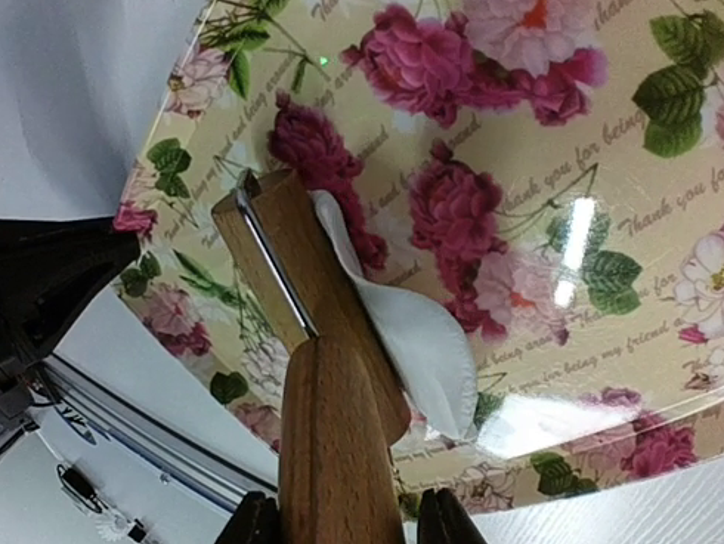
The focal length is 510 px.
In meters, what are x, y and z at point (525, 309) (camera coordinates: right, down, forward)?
(0.049, 0.012, 0.148)

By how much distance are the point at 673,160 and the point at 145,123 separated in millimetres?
176

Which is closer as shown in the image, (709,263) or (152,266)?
(709,263)

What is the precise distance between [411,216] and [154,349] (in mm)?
213

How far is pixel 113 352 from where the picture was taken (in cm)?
33.9

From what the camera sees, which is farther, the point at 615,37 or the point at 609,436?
the point at 609,436

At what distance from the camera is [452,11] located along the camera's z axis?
0.349ft

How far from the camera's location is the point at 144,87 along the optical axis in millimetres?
168

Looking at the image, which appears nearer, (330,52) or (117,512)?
(330,52)

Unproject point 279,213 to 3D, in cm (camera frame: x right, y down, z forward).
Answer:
(-2.3, -1.6, 14.0)

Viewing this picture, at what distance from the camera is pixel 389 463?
0.337 ft

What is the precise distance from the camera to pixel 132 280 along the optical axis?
245 millimetres

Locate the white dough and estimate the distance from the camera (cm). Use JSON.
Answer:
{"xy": [414, 340], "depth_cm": 15.5}

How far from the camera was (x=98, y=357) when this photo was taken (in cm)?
36.4

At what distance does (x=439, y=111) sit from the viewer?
0.124 metres

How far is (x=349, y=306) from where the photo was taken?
0.152 meters

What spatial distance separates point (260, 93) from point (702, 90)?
120mm

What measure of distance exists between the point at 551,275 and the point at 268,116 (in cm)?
9.6
